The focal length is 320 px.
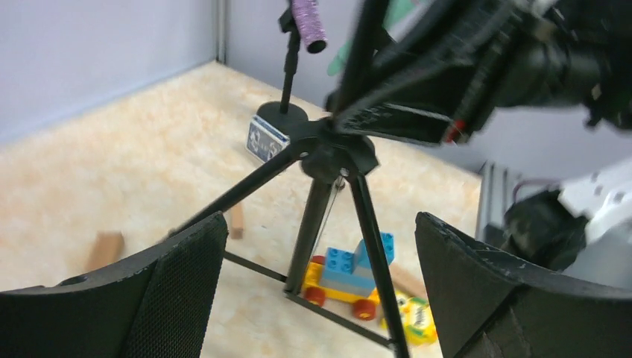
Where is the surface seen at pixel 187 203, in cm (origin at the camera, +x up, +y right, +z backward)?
(-3.6, -19.8, -47.5)

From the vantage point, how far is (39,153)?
0.484m

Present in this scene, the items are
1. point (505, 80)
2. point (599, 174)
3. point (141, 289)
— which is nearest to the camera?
point (141, 289)

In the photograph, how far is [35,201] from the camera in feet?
1.387

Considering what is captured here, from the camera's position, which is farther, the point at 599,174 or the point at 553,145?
the point at 553,145

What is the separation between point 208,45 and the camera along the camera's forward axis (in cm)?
81.8

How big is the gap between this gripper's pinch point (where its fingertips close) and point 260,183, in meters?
0.102

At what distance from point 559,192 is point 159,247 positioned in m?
0.465

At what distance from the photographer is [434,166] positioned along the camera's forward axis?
2.238 feet

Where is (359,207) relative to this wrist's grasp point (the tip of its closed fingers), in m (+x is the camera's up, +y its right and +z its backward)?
(-0.002, 0.028, -0.086)

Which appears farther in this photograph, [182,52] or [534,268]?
[182,52]

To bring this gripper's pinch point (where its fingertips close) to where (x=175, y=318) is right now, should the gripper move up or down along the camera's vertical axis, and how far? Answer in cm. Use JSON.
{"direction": "down", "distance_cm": 2.2}

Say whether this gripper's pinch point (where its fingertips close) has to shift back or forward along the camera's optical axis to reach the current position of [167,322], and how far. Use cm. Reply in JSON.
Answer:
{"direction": "back", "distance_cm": 6.0}

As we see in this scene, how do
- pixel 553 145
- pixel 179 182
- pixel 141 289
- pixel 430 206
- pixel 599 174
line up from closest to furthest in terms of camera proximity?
1. pixel 141 289
2. pixel 599 174
3. pixel 179 182
4. pixel 430 206
5. pixel 553 145

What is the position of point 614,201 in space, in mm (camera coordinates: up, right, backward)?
(-26, 335, -364)

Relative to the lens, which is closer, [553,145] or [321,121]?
[321,121]

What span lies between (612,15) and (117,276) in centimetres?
29.6

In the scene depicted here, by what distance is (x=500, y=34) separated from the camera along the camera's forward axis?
0.590 feet

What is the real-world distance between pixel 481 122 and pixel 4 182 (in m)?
0.584

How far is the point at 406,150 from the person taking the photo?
70.5cm

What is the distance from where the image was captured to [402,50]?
0.652 ft

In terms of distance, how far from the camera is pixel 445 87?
0.204m

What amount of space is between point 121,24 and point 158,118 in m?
0.185

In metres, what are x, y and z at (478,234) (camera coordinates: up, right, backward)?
(-0.096, 0.272, -0.553)

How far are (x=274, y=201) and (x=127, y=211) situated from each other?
0.677 ft

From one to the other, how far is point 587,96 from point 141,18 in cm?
72.0

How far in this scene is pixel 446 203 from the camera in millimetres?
598
